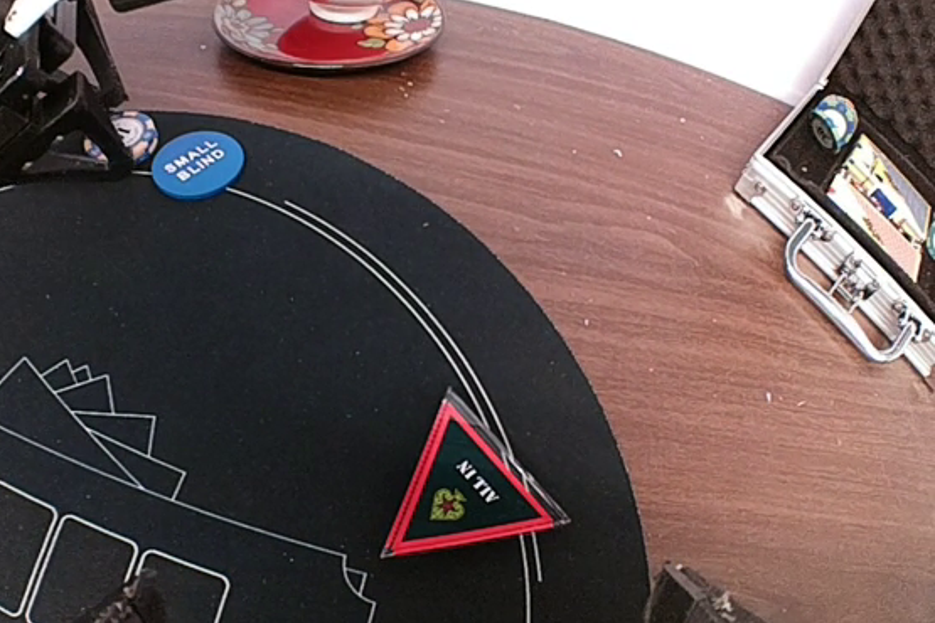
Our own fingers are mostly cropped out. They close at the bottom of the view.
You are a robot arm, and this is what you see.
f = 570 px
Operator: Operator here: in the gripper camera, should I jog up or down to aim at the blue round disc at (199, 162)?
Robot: Up
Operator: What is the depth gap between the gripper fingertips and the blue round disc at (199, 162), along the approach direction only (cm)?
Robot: Roughly 21.8 cm
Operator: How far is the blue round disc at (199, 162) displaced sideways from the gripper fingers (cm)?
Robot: Left 10.7 cm
